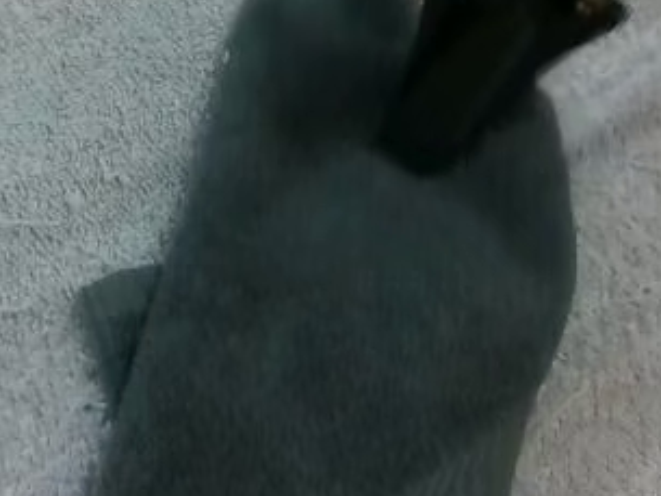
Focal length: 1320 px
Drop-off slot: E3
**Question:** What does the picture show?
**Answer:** A dark grey piece of cloth lies on a pale, textured surface, with a black gripper part reaching in from the top.

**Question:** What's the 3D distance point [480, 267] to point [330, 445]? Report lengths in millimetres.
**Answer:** 76

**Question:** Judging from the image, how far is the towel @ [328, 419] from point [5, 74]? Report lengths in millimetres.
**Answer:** 138

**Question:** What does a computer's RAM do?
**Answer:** Temporarily holds data in use

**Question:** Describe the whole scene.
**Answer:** A dark grey cloth is spread over a light, fuzzy-looking surface, with a small corner of fabric sticking out on the left. A black gripper part comes in from the top, over the cloth. The image is dim and a bit blurry.

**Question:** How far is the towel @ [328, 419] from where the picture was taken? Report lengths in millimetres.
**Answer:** 358

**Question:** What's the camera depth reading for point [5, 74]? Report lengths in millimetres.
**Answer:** 386

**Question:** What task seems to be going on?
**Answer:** Handling or folding a dark cloth

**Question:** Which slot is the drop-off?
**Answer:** The drop-off slot is E3.

